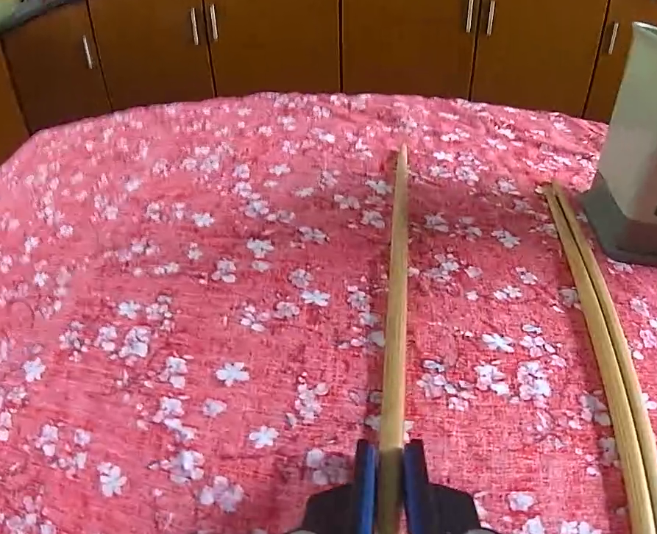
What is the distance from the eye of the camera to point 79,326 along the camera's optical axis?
17.2 cm

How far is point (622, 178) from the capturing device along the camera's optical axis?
0.577 feet

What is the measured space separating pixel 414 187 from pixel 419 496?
0.17 metres

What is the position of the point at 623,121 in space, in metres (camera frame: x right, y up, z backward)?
(0.133, 0.075, -0.172)

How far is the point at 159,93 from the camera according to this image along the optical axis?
1.32 metres

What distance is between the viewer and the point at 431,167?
243 millimetres

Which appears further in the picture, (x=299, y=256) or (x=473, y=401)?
(x=299, y=256)

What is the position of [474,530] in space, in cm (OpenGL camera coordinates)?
(2.7, -4.8, -7.0)

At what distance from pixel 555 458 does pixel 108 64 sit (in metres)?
1.55

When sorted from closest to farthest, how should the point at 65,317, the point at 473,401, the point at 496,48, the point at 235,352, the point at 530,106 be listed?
1. the point at 473,401
2. the point at 235,352
3. the point at 65,317
4. the point at 496,48
5. the point at 530,106

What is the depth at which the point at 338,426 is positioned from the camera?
0.13 meters

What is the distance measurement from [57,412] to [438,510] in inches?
5.50

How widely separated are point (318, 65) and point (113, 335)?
1247 millimetres

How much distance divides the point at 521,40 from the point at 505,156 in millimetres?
1141

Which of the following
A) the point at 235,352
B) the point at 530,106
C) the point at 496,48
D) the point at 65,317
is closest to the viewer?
the point at 235,352

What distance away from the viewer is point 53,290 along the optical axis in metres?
0.19

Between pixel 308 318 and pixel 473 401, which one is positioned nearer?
pixel 473 401

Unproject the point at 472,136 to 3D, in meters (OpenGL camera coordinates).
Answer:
(0.089, 0.087, -0.273)

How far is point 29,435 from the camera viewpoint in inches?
5.29

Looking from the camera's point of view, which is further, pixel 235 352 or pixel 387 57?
pixel 387 57

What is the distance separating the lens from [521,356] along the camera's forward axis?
14.7 cm

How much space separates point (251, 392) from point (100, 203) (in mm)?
169

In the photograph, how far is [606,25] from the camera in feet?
3.34
